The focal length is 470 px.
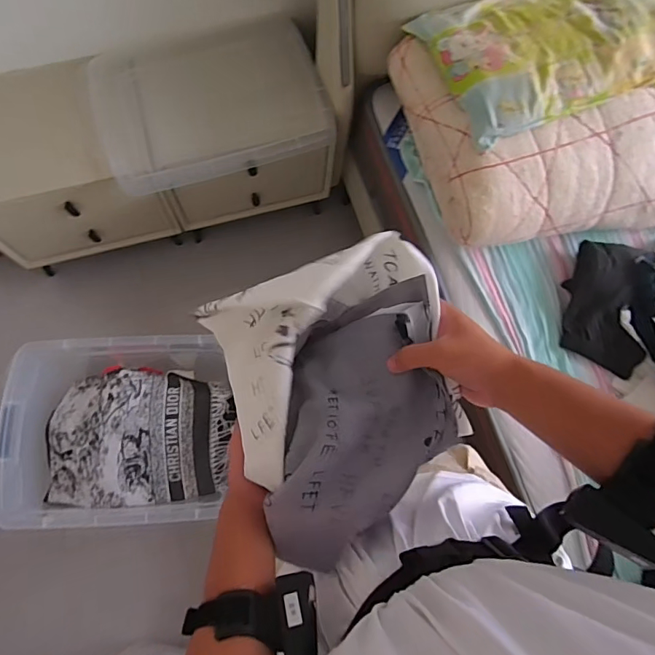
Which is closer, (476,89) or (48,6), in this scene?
(476,89)

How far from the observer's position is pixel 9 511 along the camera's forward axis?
0.990m

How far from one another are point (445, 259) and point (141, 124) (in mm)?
817

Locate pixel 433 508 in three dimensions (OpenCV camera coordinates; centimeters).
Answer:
(10.6, 18.4, 48.9)

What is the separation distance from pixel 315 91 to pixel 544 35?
0.532 meters

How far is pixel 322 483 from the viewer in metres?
0.446

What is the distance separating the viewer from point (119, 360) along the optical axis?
49.27 inches

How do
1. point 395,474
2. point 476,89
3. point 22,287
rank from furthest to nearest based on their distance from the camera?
point 22,287 > point 476,89 > point 395,474

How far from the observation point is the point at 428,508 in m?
0.492

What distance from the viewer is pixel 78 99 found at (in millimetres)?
1086

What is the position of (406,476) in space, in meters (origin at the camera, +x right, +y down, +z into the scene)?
(0.072, 0.139, 0.448)

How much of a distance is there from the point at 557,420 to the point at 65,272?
57.59 inches

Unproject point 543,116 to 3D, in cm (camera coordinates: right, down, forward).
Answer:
(40.8, -40.3, 89.1)

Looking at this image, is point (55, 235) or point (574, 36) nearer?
point (574, 36)

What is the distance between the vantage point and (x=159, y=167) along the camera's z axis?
1088mm

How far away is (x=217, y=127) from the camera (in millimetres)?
1152

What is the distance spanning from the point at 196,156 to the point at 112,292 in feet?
2.013

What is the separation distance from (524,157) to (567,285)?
12.53 inches

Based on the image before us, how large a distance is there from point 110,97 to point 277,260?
70.8 centimetres

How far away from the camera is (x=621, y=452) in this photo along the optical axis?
38.1 centimetres

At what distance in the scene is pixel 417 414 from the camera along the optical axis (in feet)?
1.474

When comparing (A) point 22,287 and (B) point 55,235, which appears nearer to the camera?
(B) point 55,235

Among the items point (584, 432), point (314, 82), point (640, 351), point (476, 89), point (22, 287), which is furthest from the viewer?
point (22, 287)
